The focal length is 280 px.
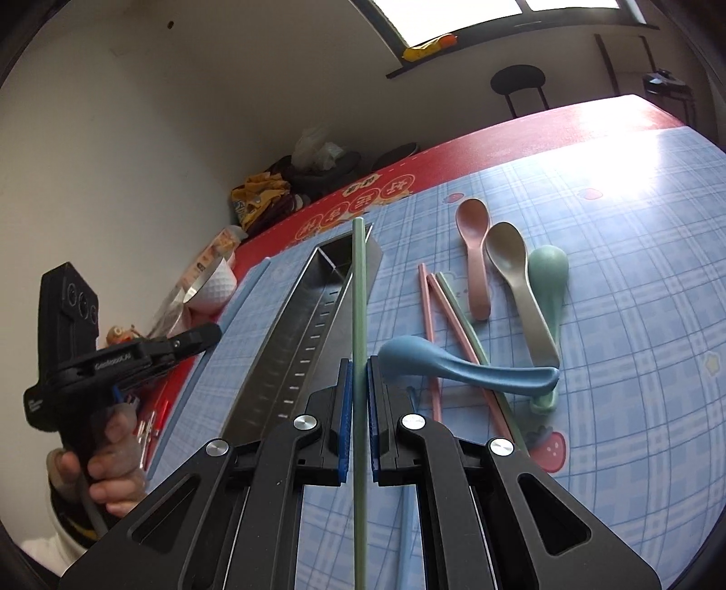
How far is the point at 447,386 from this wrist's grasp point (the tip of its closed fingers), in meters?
0.08

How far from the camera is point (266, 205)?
3.100 ft

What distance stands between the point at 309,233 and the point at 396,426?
0.52 metres

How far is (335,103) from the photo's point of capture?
1.06 m

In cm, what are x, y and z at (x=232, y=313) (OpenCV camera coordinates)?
(-25.1, 2.5, 52.1)

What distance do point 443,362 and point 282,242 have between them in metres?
0.54

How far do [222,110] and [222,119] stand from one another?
6.5 centimetres

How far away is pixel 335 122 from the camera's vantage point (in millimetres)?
1133

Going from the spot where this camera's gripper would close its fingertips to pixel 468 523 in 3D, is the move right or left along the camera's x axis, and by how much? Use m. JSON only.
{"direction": "right", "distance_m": 0.022}

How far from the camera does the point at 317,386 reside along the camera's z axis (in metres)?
0.21

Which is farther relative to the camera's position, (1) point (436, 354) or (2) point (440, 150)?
(2) point (440, 150)

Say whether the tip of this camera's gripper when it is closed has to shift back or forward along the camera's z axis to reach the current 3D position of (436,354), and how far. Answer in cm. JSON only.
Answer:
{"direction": "forward", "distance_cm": 5.4}

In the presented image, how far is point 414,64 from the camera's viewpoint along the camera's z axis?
2.775 feet

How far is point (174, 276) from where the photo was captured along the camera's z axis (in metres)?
0.85

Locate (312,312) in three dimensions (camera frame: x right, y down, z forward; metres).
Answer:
(-0.056, 0.013, 0.342)

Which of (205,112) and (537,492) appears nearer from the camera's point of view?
(537,492)

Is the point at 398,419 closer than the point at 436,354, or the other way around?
the point at 398,419

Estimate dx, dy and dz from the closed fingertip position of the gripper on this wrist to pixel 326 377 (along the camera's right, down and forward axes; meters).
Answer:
(-0.027, 0.026, 0.094)

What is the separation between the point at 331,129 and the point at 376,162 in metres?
0.28

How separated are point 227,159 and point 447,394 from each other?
4.479 ft

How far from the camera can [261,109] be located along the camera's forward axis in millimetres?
1128

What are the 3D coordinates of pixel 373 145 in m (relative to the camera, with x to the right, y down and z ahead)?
(0.071, -0.736, 1.181)

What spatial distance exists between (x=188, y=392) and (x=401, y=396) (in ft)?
1.55

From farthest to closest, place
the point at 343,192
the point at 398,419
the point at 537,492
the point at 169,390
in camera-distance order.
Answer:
the point at 343,192 → the point at 169,390 → the point at 398,419 → the point at 537,492

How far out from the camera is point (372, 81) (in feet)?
3.12

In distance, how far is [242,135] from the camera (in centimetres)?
119.0

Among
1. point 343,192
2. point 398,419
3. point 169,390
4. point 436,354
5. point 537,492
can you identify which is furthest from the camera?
point 343,192
